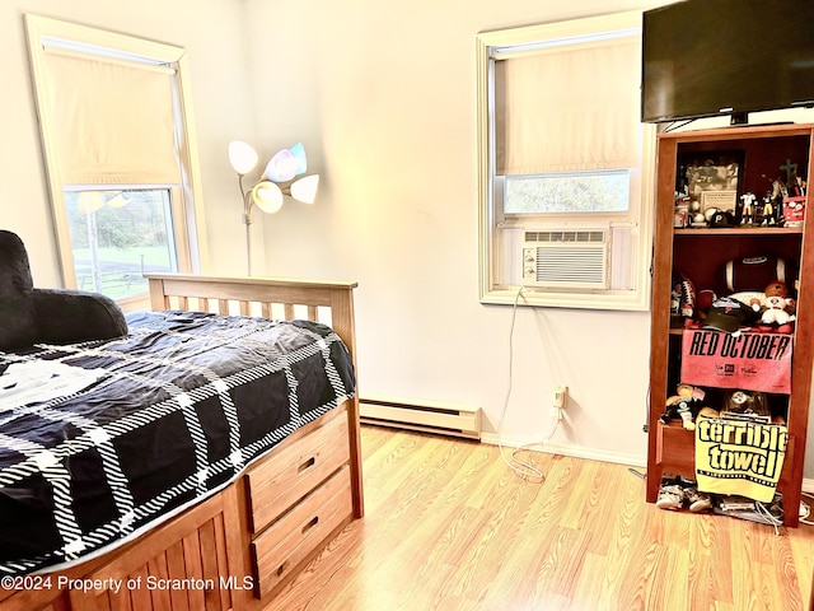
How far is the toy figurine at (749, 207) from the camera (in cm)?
223.0
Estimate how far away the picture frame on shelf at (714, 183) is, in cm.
229.5
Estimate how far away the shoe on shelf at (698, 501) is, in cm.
238.1
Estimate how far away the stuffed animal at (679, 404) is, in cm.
240.2
